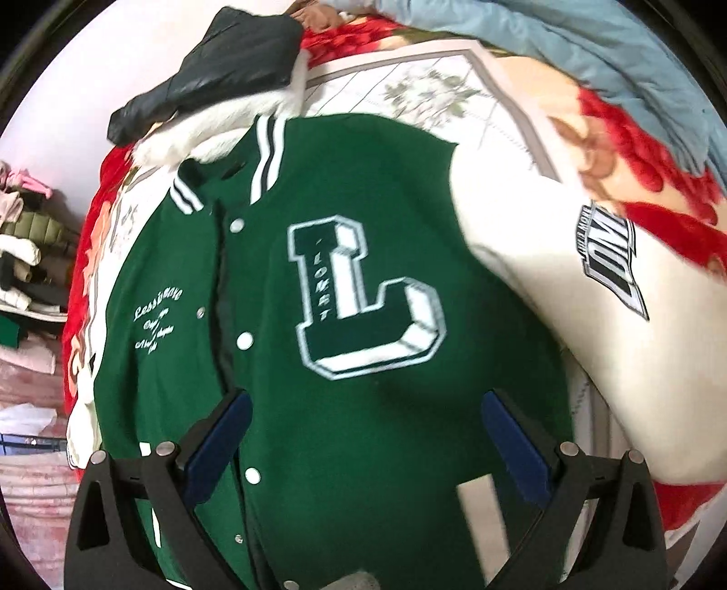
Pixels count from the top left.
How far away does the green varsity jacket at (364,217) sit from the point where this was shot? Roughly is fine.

227 millimeters

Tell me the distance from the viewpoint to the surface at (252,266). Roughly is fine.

250 millimeters

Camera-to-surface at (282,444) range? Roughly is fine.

197 millimeters

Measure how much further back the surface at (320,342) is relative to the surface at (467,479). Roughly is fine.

55 millimeters

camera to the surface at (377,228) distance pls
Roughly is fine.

222 millimeters

